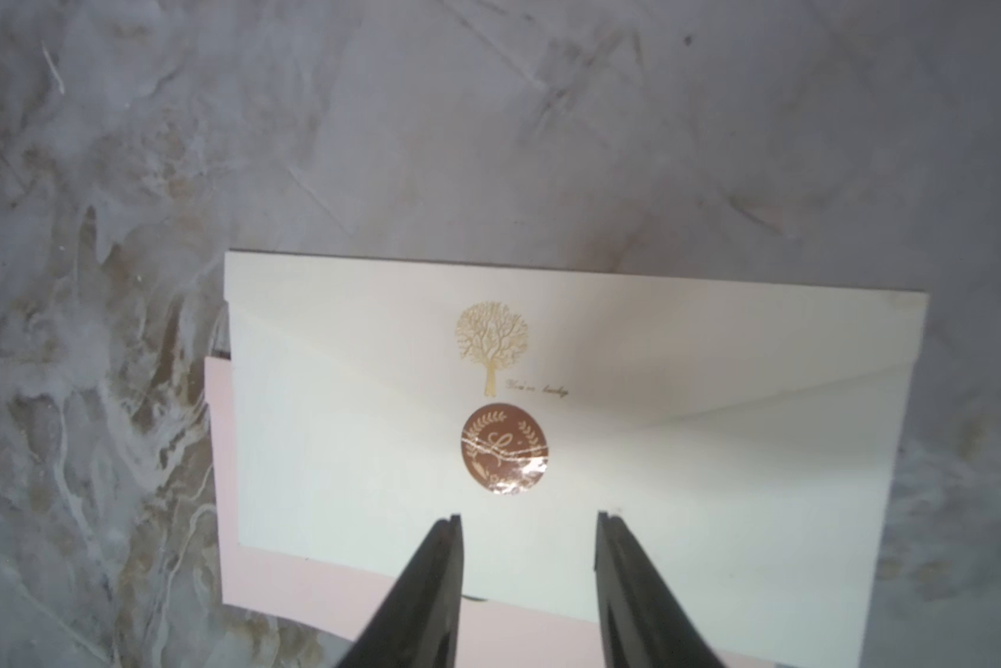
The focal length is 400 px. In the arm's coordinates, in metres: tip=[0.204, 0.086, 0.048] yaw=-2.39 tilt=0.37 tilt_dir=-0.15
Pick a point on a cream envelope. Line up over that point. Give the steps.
Cream envelope: at (644, 390)
Going straight down, the gripper lands at: (558, 455)
Offset right in the image ≈ 0.027 m
Offset up in the image ≈ 0.023 m
Image right, in the arm's axes = (cos(yaw), sin(yaw)) = (cos(-2.39), sin(-2.39)) = (-0.731, -0.683)
Image up, in the arm's axes = (-sin(yaw), cos(yaw)) = (0.683, -0.731)
Move = offset right × image right + offset up × image up = 0.027 × (-0.731, -0.683) + 0.023 × (0.683, -0.731) = (-0.004, -0.035) m
Target = tip + move = (0.204, 0.086) + (-0.004, -0.035) = (0.200, 0.051) m
Length of the move = √((-0.004)² + (-0.035)²) = 0.035 m
Already lined up (within 0.02 m)? 0.035 ≥ 0.02, so no
